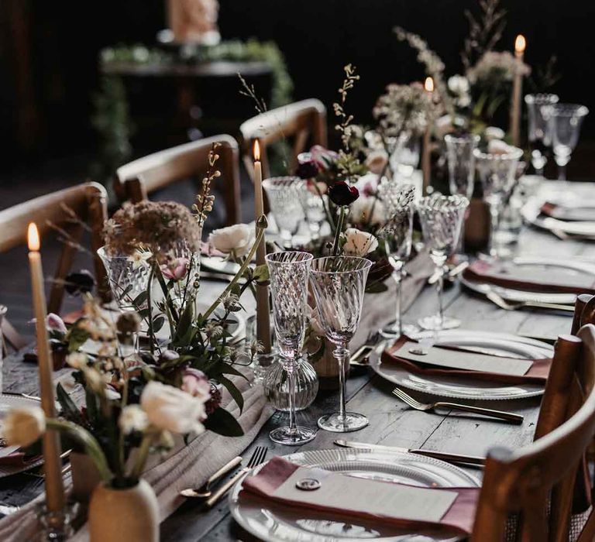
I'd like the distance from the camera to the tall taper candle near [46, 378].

147.9 cm

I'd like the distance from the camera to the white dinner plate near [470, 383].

199.7 cm

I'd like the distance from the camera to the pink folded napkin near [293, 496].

161.5 cm

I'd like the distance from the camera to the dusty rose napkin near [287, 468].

167.5 cm

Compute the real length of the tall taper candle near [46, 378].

30.2 cm

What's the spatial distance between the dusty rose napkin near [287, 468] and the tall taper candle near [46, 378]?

34.0 cm

